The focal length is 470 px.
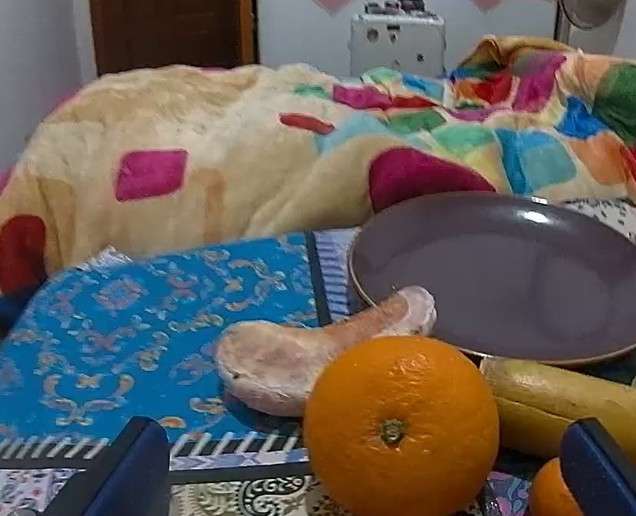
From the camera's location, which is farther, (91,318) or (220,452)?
(91,318)

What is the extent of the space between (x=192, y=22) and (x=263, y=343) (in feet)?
8.482

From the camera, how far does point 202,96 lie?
30.73 inches

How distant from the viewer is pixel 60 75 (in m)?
2.084

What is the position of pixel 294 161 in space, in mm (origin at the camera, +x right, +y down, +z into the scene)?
(-29, -117, 562)

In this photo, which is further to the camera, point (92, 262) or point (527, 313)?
point (92, 262)

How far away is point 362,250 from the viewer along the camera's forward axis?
0.954ft

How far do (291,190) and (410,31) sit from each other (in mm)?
1365

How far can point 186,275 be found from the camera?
306 millimetres

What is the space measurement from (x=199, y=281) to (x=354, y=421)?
0.626 feet

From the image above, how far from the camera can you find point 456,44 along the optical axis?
1954 millimetres

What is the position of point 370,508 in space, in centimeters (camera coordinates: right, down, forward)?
(1.5, 7.7, 13.0)

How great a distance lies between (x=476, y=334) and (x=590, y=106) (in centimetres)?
71.4

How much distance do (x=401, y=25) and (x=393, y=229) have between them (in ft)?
5.094

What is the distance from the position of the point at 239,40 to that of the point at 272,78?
3.830 feet

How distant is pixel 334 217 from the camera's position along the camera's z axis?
49.6 cm

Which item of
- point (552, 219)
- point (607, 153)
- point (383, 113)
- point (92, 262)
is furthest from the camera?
point (383, 113)

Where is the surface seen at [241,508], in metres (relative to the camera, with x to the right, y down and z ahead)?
(-0.031, 0.094, 0.159)

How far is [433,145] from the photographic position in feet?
1.985

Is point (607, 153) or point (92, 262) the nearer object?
point (92, 262)

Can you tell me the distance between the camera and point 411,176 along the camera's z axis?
484 mm

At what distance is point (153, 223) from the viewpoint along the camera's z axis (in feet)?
1.685

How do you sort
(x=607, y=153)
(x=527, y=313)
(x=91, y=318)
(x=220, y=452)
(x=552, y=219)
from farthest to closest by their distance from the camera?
(x=607, y=153) → (x=552, y=219) → (x=91, y=318) → (x=527, y=313) → (x=220, y=452)
